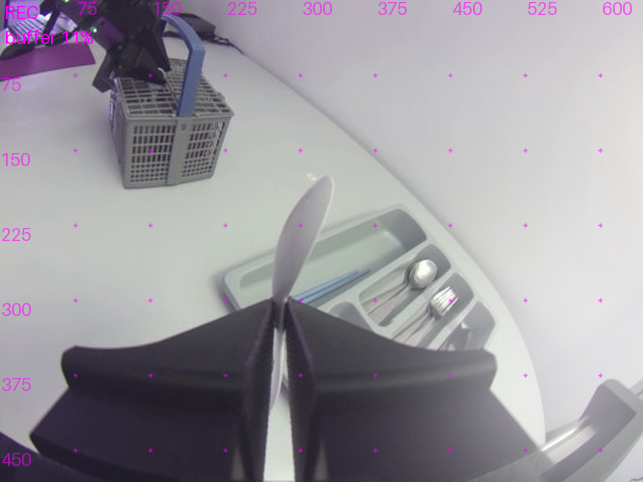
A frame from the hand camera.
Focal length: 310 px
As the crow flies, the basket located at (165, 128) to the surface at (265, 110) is 41.2 cm.
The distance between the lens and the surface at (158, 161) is 35.2 cm.
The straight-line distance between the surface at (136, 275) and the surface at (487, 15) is 79.6 cm.
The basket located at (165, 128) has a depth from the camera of 31.7 cm.
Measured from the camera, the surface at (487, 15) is 45.2 cm away.
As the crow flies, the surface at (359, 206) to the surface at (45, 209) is 52.2 cm.
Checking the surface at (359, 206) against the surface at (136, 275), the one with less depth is the surface at (136, 275).
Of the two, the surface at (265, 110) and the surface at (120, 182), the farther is the surface at (265, 110).
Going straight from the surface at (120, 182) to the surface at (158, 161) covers 7.3 cm.
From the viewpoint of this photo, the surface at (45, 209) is 26.8 cm away.
